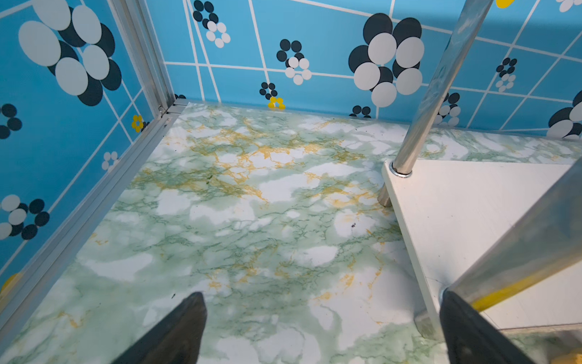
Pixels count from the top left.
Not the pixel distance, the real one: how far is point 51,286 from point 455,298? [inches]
About 14.8 inches.
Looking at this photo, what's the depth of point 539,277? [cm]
Roughly 12.6 centimeters from the viewpoint.
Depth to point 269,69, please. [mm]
The depth is 493 millimeters.
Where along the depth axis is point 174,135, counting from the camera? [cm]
Looks like 44.9 centimeters.
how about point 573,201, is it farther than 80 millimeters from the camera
yes
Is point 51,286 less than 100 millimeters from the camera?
no
